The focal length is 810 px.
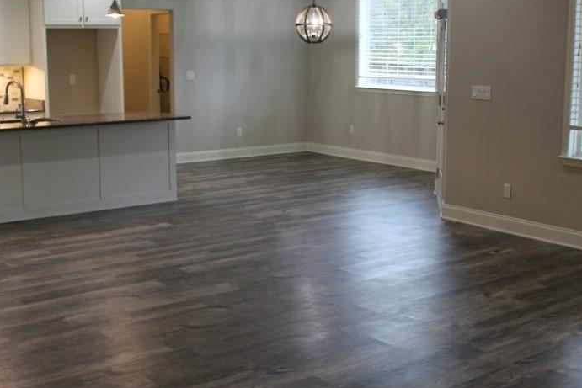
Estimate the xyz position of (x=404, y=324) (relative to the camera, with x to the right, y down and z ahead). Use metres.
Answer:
(0.65, 0.74, 4.57)

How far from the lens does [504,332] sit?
175 inches

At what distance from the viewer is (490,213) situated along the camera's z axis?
6.95 metres

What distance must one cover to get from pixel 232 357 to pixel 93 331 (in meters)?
0.89

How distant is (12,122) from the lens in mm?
7459

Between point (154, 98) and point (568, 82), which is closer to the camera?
point (568, 82)

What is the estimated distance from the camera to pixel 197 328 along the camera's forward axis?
14.8ft

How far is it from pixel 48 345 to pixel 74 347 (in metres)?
0.15

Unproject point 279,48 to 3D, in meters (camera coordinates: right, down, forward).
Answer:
(-0.16, -2.05, 11.40)

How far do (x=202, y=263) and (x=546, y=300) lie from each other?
2393 mm

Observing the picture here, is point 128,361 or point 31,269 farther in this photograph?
point 31,269

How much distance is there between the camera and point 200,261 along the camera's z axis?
5900mm

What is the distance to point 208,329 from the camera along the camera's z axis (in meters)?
4.50

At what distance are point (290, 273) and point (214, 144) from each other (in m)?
5.68

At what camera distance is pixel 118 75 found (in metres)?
9.77

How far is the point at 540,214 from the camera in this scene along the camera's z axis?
6526mm

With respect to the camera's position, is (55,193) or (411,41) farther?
(411,41)

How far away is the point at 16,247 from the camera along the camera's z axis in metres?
6.33

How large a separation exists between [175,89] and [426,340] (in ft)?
22.9

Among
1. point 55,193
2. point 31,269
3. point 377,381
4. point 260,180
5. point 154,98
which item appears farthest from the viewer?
point 154,98

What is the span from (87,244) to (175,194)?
1865 mm

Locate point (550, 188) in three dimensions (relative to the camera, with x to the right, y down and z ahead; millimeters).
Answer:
(2069, -47, 6401)

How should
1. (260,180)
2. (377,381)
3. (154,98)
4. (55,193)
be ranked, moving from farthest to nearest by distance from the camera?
1. (154,98)
2. (260,180)
3. (55,193)
4. (377,381)
